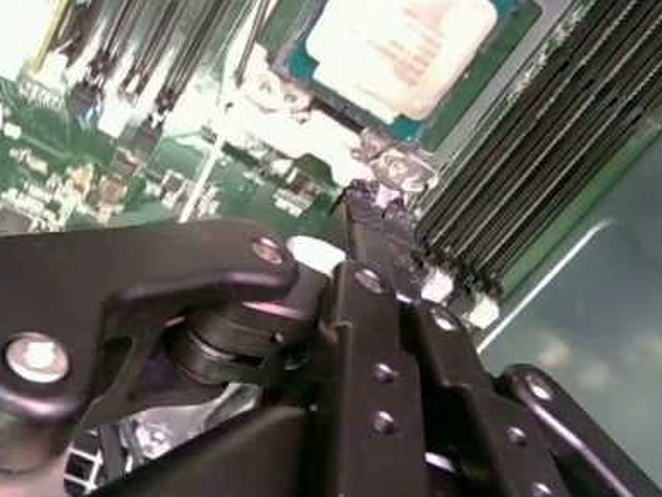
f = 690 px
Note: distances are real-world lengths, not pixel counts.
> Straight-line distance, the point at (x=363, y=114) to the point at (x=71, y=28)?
Around 85 mm.
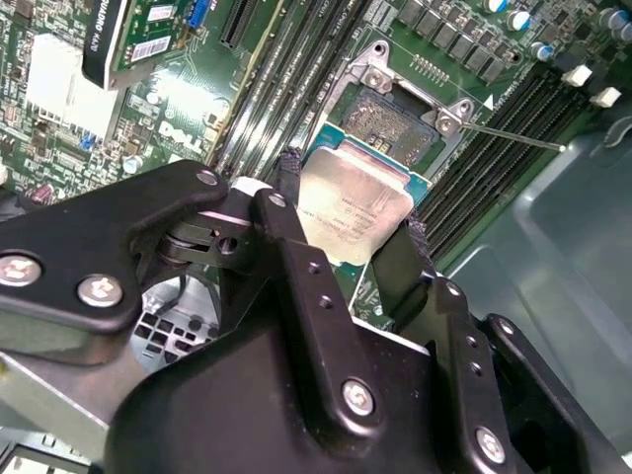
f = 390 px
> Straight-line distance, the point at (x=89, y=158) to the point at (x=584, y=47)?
Around 279 mm.
